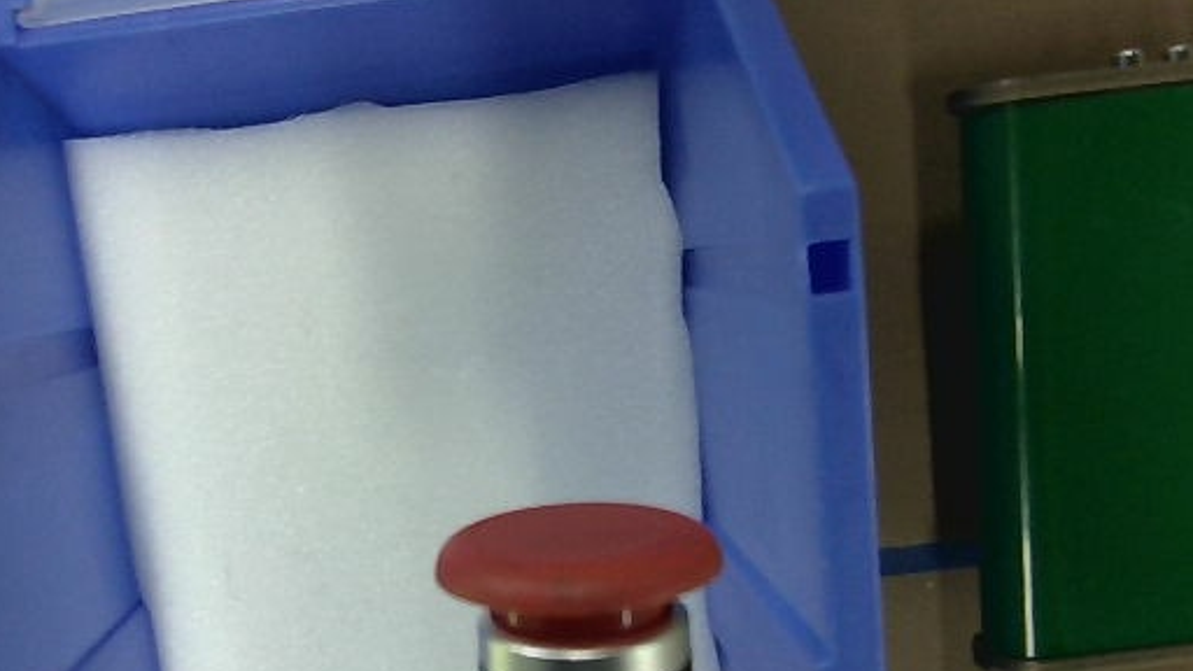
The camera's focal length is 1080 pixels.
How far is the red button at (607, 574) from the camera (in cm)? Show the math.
True size ≈ 3.7 cm
Edges: (436, 574), (716, 574)
Apparent size = 716 - 436 = 280 px
Distance from the camera = focal length · true size / apparent size = 1080 · 3.7 / 280 = 14.3 cm
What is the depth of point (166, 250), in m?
0.311
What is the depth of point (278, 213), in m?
0.311
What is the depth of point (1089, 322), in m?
0.288
